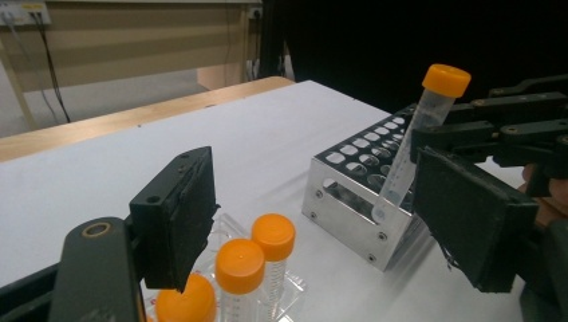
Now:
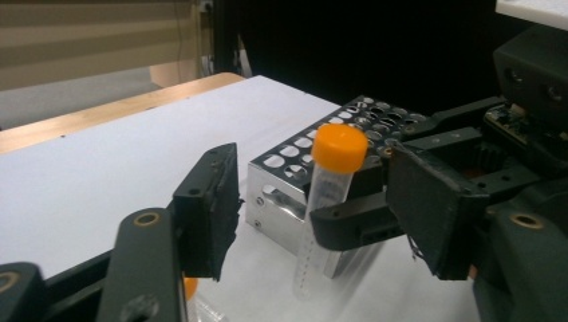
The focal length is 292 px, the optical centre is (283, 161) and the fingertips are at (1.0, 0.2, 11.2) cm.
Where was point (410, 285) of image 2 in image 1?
[460, 285]
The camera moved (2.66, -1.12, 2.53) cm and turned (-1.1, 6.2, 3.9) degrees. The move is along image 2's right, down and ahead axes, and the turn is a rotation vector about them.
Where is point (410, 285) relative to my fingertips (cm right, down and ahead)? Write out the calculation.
In image 1: (460, 285)
Lens distortion: small
Without the rotation = (460, 285) rotated by (1.1, -6.2, -3.9) degrees = (425, 261)
Disparity in y = 261 - 285 = -24 px
Pixels from centre = 261 - 161 = 100 px
Depth = (focal length · move down - pixels from centre · move ahead) / disparity = (292 · (-1.12) - 100 · 2.53) / (-24) = (-327.04 - 253) / (-24) = -580.04 / (-24) = 24.2 cm
Right of the camera = (x - centre x) · depth / focal length = (410 - 283) · 24.2 / 292 = 10.5 cm
Down from the camera = (y - centre y) · depth / focal length = (285 - 161) · 24.2 / 292 = 10.3 cm
From the fingertips = (right, down, depth) - fingertips = (10.5, 10.3, 24.2) - (1.0, 0.2, 11.2) = (9.5, 10.1, 13.0) cm
Between the fingers? no
